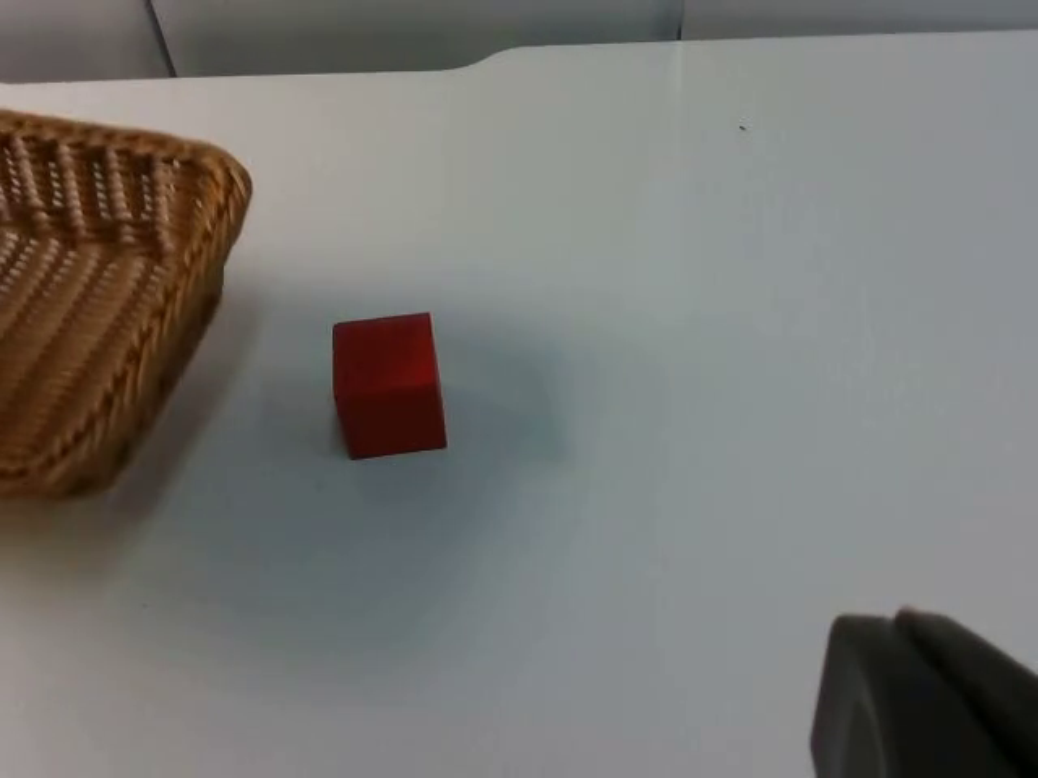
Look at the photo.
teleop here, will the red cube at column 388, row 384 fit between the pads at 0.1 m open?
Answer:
yes
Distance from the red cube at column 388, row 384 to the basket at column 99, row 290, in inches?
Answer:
8.2 in
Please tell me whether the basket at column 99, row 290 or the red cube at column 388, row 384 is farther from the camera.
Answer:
the basket
